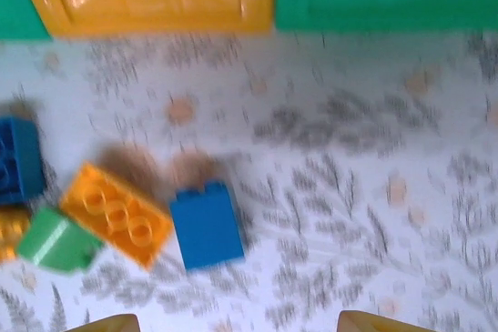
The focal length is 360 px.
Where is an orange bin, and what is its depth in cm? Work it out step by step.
Position in the image: (77, 6)
Endpoints: (35, 7), (271, 7)
Apparent span = 271 - 35 = 236 px
Actual span: about 11.9 cm
Distance = focal length * actual span / apparent span = 360 * 11.9 / 236 = 18.2 cm
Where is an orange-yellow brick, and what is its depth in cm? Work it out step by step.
Position in the image: (101, 202)
Endpoints: (72, 184), (164, 244)
Apparent span = sqrt((164 - 72)^2 + (244 - 184)^2) = 110 px
Actual span: about 6.3 cm
Distance = focal length * actual span / apparent span = 360 * 6.3 / 110 = 20.6 cm
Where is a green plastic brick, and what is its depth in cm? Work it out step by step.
Position in the image: (55, 243)
Endpoints: (29, 228), (89, 263)
Apparent span = sqrt((89 - 29)^2 + (263 - 228)^2) = 69 px
Actual span: about 4.0 cm
Distance = focal length * actual span / apparent span = 360 * 4.0 / 69 = 20.9 cm
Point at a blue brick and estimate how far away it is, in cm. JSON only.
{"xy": [2, 145], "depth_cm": 21.1}
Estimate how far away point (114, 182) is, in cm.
19.6
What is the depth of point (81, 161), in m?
0.223
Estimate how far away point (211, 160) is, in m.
0.214
